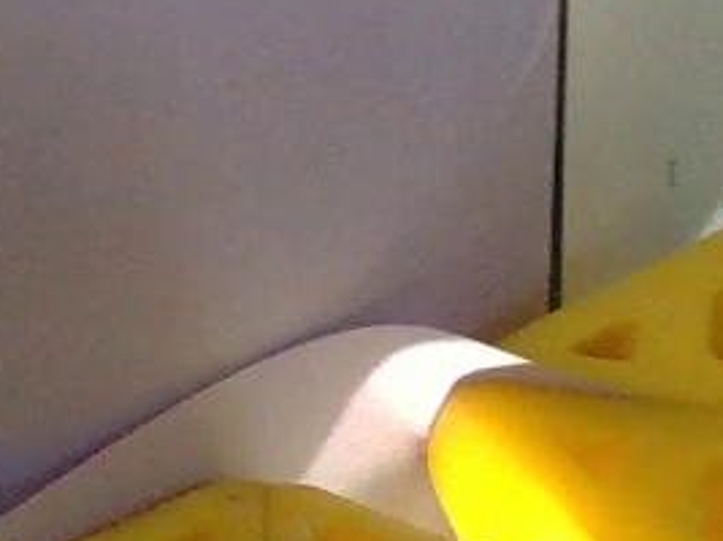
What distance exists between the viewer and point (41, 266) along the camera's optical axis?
0.08 m

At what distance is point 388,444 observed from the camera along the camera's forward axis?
4.22 inches

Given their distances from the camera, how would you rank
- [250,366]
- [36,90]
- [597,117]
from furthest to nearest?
[597,117]
[250,366]
[36,90]

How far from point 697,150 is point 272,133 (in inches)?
2.84

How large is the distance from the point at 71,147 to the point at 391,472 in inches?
1.96

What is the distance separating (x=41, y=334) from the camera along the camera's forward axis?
78 mm

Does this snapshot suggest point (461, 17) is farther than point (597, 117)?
No

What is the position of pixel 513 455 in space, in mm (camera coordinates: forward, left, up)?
(102, -13, -17)

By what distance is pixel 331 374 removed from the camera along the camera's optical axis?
9.9 centimetres

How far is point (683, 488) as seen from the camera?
0.10 meters

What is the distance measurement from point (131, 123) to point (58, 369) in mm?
19

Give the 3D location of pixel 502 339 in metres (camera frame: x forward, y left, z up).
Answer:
(0.120, -0.015, -0.007)

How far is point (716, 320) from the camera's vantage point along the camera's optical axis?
0.11 m

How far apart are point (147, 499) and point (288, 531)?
1.2 centimetres

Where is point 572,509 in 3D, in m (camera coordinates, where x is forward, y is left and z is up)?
(0.097, -0.018, -0.020)

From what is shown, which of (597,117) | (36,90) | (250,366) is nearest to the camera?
(36,90)

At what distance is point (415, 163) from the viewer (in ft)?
0.34

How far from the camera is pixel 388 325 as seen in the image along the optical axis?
0.10 meters

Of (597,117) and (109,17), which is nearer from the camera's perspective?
(109,17)

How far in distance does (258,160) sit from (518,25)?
0.114ft

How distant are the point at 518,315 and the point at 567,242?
11 millimetres

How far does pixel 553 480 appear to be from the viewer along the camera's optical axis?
9.9cm

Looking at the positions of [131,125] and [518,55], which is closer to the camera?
[131,125]
